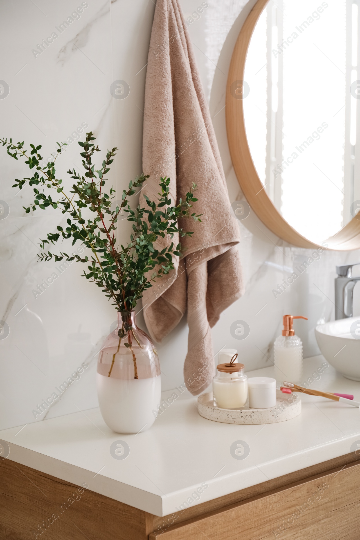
Question: How far away from the viewer does the soap dispenser near (288,352) sit?
Answer: Around 6.4 ft

Question: Please determine how far apart the soap dispenser near (288,352) and the candle in glass jar near (230,386) are.
Answer: Around 1.0 ft

Question: Find the distance between the candle in glass jar near (230,386) and the camera.
Answer: Around 5.5 ft

Question: Along the viewing direction, how far away is the terrazzo tray near (251,415)?
Answer: Around 5.4 ft

